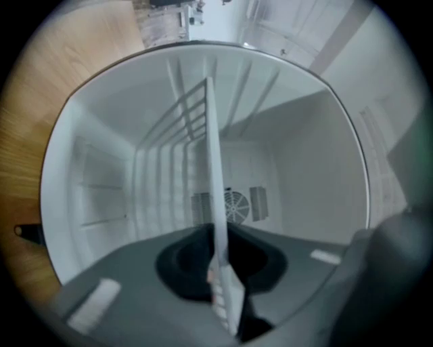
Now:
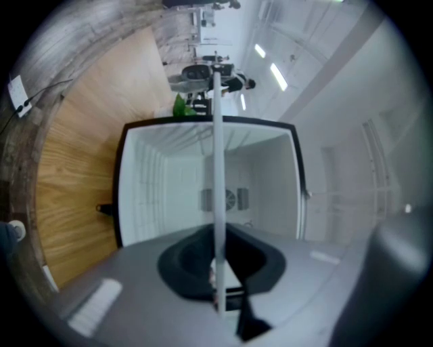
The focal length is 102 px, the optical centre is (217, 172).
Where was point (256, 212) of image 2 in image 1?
[279, 221]
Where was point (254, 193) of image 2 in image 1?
[273, 194]
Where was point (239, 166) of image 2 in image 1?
[249, 154]
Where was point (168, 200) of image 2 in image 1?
[141, 213]
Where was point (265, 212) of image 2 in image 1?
[297, 221]
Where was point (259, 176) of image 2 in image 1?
[281, 167]
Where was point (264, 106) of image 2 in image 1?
hidden
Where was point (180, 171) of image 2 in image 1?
[157, 167]
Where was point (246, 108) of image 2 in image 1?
hidden
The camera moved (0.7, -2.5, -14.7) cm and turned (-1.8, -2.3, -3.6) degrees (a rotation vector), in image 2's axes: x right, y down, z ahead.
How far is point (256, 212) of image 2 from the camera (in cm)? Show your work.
Match in image 1: (279, 221)
Lens distortion: too large to triangulate
Estimated depth: about 37.3 cm
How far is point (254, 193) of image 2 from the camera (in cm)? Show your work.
Match in image 1: (273, 194)
Lens distortion: too large to triangulate
Estimated depth: about 38.6 cm
